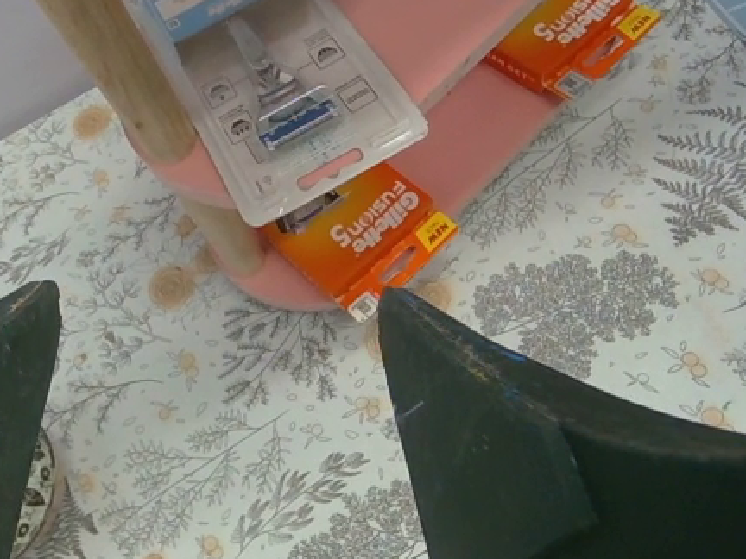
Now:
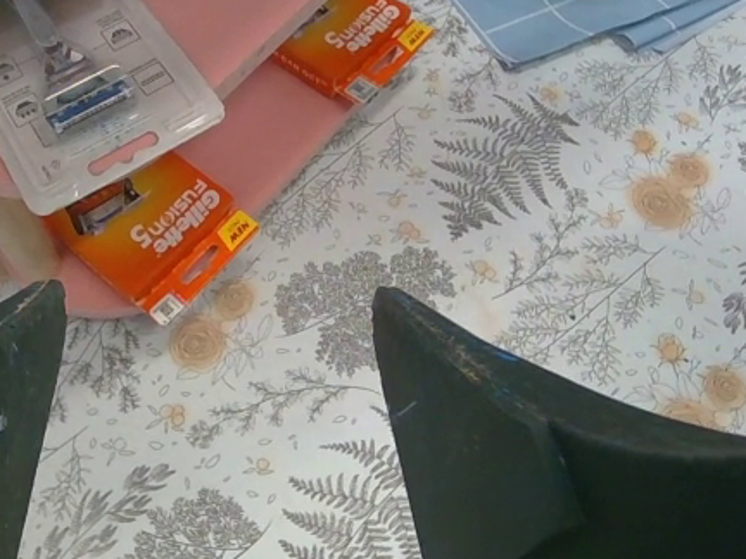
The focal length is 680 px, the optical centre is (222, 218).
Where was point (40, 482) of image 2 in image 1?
[244, 457]
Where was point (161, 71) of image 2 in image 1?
[365, 88]
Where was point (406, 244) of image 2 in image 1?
[621, 248]
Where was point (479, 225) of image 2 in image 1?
[710, 229]
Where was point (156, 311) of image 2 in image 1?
[354, 308]
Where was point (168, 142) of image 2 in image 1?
[372, 158]
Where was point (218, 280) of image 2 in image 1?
[415, 279]
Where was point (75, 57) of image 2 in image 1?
[284, 79]
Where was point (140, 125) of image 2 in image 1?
[346, 141]
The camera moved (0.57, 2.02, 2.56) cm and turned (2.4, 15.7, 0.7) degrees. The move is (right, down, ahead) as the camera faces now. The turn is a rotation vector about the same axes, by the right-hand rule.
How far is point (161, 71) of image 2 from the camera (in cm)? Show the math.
Same point in image 1: (365, 88)
Lens distortion: small
With the camera's turn undone = (365, 88) rotated by (-2.4, -15.7, -0.7) degrees = (175, 119)
Shift in y = 119 − 71 = 48 px
Pixels from centre = 119 − 218 = -99 px
Depth = (focal length × move down − pixels from centre × move ahead) ÷ shift = (680 × 2.02 − (-99) × 2.56) ÷ 48 = (1373.6 − (-253.44)) ÷ 48 = 1627.04 ÷ 48 = 33.9 cm
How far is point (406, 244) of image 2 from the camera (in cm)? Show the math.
Same point in image 1: (621, 248)
Lens distortion: small
With the camera's turn undone = (621, 248) rotated by (-2.4, -15.7, -0.7) degrees = (401, 269)
Shift in y = 269 − 244 = 25 px
Pixels from centre = 269 − 218 = 51 px
Depth = (focal length × move down − pixels from centre × move ahead) ÷ shift = (680 × 2.02 − 51 × 2.56) ÷ 25 = (1373.6 − 130.56) ÷ 25 = 1243.04 ÷ 25 = 49.7 cm
